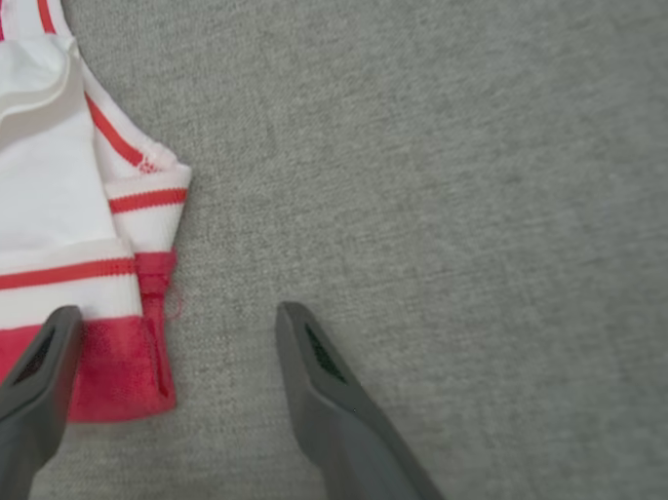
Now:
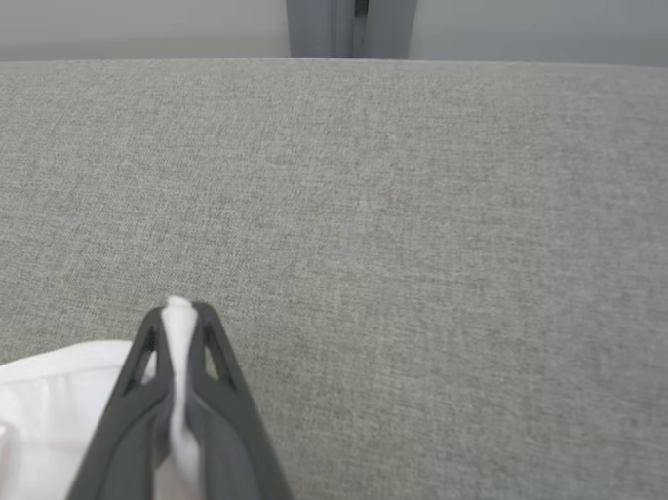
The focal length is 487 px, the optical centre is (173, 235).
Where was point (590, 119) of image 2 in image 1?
out of view
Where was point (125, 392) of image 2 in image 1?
on the gripper
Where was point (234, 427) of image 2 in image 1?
on the gripper
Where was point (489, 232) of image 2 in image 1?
out of view
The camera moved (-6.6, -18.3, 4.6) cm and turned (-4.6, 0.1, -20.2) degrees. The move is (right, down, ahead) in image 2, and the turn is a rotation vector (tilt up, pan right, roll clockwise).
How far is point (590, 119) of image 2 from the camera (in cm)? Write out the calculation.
Match in image 1: out of view, so can't triangulate
Estimated depth ≈ 17.1 cm
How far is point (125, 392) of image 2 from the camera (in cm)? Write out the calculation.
Match in image 1: it moves with the camera, so can't triangulate
Estimated depth ≈ 7.7 cm
